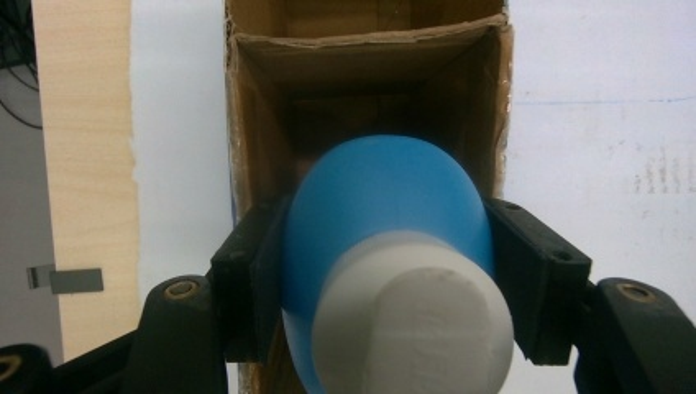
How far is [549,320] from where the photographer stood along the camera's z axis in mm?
74

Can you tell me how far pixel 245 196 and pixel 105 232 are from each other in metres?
0.271

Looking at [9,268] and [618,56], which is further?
[9,268]

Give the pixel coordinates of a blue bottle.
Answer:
[381,201]

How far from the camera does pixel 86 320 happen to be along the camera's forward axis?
12.62 inches

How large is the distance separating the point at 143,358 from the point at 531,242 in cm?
7.6

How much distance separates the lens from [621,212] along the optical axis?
29.5 cm

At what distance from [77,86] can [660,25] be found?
1.596 ft

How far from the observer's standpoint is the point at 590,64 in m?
0.287

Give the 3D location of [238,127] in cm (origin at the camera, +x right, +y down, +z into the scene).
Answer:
(-3.9, -2.5, 12.8)

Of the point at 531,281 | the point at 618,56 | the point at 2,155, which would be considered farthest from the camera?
the point at 2,155

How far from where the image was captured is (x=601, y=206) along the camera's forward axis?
11.58 inches

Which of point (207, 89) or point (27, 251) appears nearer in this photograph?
point (207, 89)

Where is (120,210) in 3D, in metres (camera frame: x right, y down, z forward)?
(-0.200, 0.012, 0.311)

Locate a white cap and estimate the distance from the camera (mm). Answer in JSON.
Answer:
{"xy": [416, 327], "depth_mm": 56}

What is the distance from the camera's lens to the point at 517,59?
288mm

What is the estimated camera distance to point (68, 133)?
308mm

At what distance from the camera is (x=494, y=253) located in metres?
0.090

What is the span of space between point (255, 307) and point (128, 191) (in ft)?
0.968
